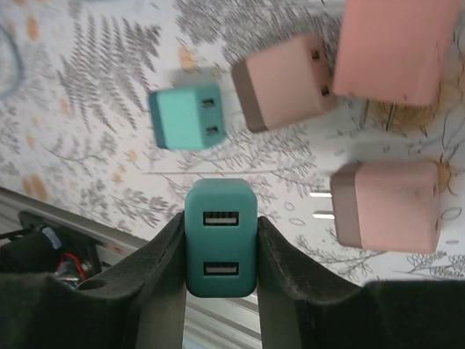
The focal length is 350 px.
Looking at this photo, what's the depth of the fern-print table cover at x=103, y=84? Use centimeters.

approximately 30.4 cm

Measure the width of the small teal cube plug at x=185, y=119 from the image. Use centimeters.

approximately 4.8 cm

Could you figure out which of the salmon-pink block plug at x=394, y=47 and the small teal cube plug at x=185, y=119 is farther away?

the small teal cube plug

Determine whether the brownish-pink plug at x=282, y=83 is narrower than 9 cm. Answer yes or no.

yes

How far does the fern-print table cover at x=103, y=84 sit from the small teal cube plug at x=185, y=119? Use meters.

approximately 0.126 m

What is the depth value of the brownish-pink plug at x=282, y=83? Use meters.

approximately 0.171 m

